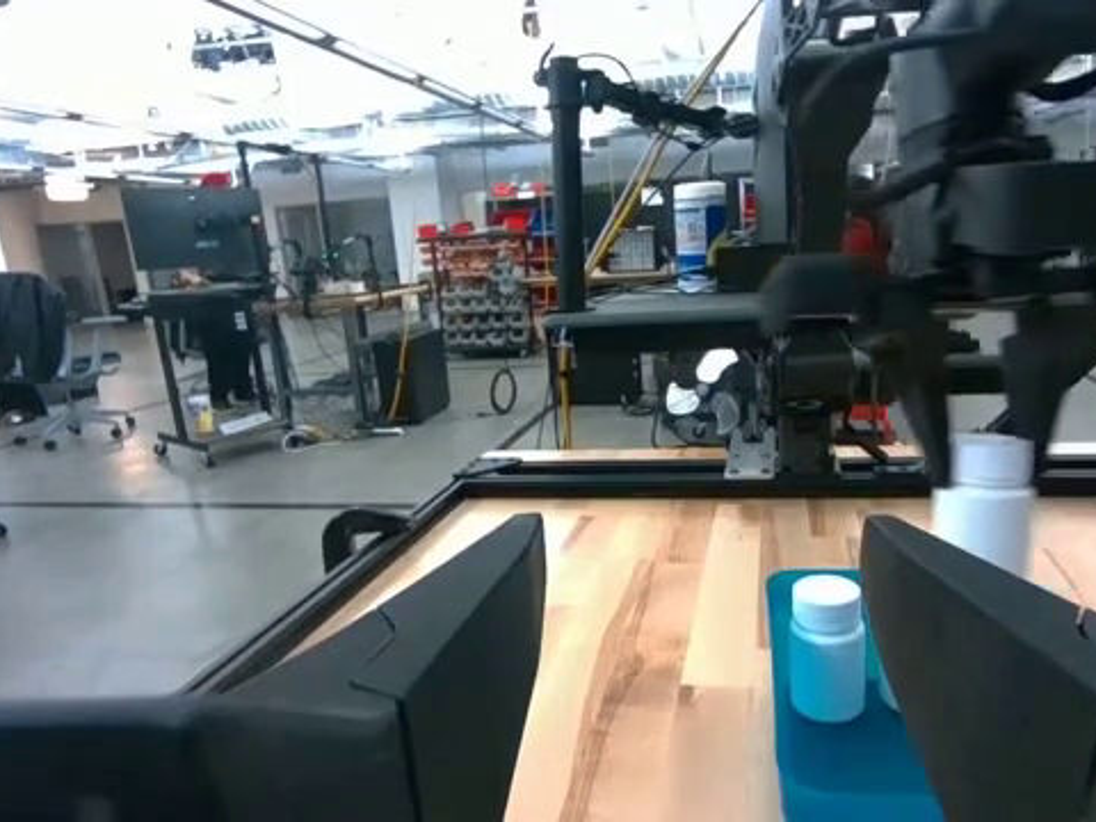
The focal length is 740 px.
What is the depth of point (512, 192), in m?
4.80
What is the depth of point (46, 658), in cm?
199.1
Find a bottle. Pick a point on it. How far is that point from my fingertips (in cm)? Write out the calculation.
Where the fingertips would meet: at (707, 547), depth ≈ 11.0 cm
Bottle: at (827, 629), depth ≈ 37.6 cm
Ahead = object depth − fingertip depth = 37.6 − 11.0 = 26.6 cm
Right of the fingertips ≈ 8.6 cm
Down from the fingertips ≈ 8.8 cm
Total distance = √(ahead² + right² + down²) = √(26.6² + 8.6² + 8.8²) = 29.3 cm
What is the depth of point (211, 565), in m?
2.49
